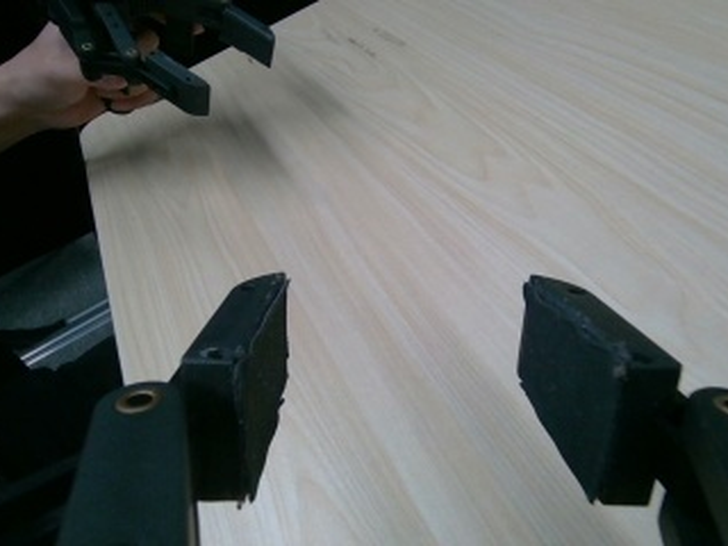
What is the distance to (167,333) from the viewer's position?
284 millimetres

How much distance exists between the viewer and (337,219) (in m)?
0.305

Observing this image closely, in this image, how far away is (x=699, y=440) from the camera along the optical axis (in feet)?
0.205

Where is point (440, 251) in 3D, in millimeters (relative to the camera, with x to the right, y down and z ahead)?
(41, -12, 268)

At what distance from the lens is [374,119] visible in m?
0.361

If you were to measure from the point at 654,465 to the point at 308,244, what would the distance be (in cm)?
24.3

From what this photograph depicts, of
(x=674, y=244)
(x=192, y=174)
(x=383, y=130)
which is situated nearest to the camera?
(x=674, y=244)

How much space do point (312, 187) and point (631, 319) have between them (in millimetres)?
205

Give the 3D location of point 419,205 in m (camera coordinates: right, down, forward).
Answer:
(0.033, -0.040, 0.293)

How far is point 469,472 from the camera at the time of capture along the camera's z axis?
19.5 centimetres

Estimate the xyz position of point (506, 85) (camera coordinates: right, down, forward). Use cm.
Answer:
(9.9, -13.0, 34.4)

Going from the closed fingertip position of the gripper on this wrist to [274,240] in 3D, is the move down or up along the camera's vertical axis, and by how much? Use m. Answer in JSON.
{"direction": "up", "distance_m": 0.027}

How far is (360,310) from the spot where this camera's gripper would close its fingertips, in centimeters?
14.6

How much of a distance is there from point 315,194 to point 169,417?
0.273 metres

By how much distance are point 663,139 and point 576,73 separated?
0.085 metres

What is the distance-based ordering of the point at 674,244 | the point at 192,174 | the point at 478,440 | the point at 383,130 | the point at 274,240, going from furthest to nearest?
the point at 192,174 > the point at 383,130 > the point at 274,240 > the point at 674,244 > the point at 478,440

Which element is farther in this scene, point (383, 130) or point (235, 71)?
point (235, 71)

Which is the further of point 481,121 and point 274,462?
point 481,121

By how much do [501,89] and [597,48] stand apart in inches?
2.86

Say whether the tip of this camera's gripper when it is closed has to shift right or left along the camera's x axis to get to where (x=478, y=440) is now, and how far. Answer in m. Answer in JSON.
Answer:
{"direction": "right", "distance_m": 0.039}

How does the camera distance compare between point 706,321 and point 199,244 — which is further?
point 199,244

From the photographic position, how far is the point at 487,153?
305mm

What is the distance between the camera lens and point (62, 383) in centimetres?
39.9

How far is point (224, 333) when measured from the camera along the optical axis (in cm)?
7.7

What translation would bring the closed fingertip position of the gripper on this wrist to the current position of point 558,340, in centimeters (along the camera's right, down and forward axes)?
(2.7, 0.5, -2.5)

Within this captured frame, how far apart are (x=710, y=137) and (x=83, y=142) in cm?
50.2

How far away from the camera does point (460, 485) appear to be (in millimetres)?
192
